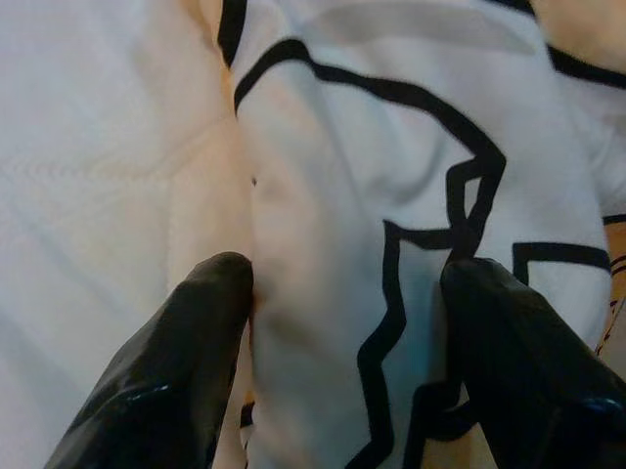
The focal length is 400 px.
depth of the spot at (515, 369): 6.6 cm
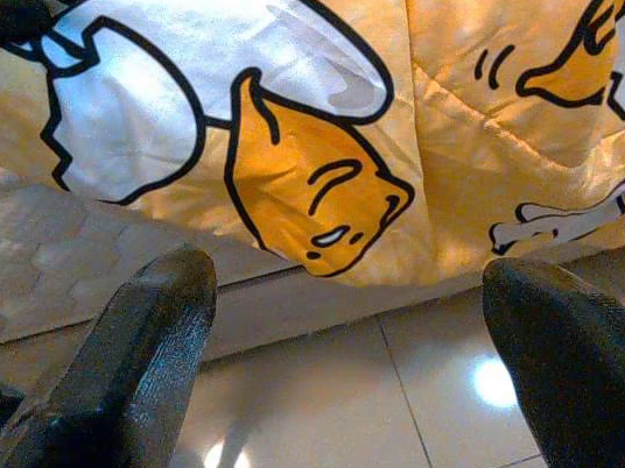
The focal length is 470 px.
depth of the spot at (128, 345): 6.6 cm
